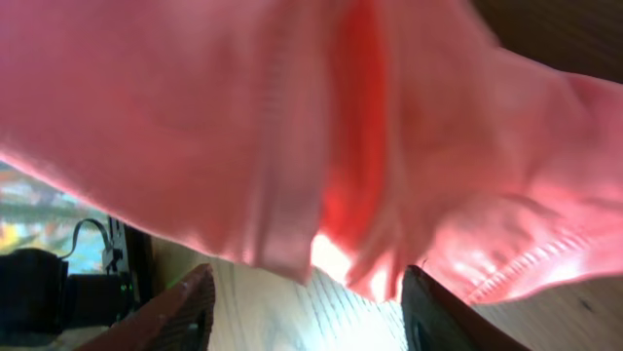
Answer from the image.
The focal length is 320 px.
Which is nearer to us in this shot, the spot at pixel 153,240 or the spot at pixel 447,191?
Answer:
Between the spot at pixel 153,240 and the spot at pixel 447,191, the one that comes first in depth is the spot at pixel 447,191.
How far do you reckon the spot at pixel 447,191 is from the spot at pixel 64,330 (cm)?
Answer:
The Euclidean distance from the spot at pixel 447,191 to the spot at pixel 64,330 measures 41.9 cm.
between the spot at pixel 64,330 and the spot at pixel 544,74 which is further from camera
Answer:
Of the spot at pixel 64,330 and the spot at pixel 544,74, the one sitting further away is the spot at pixel 64,330.
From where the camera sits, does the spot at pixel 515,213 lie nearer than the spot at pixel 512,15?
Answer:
yes
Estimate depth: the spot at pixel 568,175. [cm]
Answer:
The camera is separated from the spot at pixel 568,175 by 18.3 cm.
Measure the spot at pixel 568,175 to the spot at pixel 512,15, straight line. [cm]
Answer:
The distance from the spot at pixel 568,175 to the spot at pixel 512,15 is 12.2 cm.
